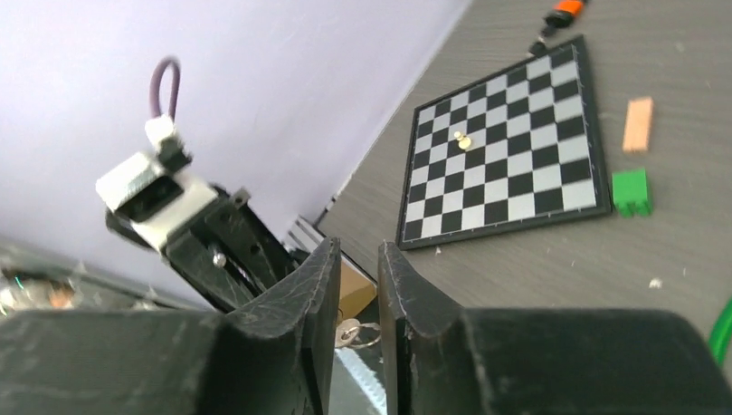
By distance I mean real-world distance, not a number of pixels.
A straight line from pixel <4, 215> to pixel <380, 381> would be 66 cm long.
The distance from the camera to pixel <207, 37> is 70 cm.
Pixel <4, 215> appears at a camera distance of 63 cm.
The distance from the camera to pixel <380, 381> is 56 cm.
